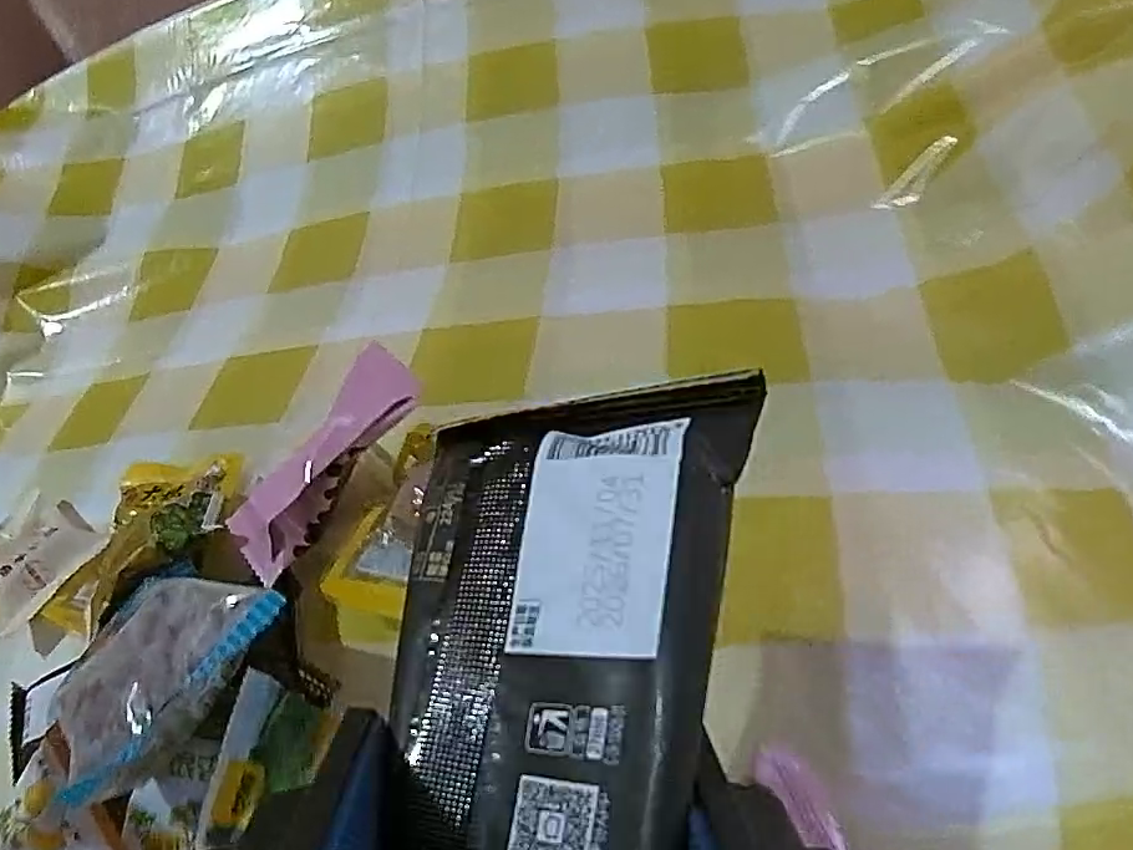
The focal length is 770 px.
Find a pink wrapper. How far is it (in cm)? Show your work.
Location: (284, 507)
Opposite edges: (245, 558), (402, 363)
Apparent size = √((402 − 245)² + (558 − 363)²) = 250 px
Physical size ≈ 8.6 cm
Depth = focal length × physical size ÷ apparent size = 770 × 8.6 ÷ 250 = 26.5 cm
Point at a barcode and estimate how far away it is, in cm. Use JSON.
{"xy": [650, 439], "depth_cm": 11.3}
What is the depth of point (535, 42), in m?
0.410
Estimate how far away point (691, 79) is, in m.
0.383
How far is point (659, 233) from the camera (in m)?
0.355
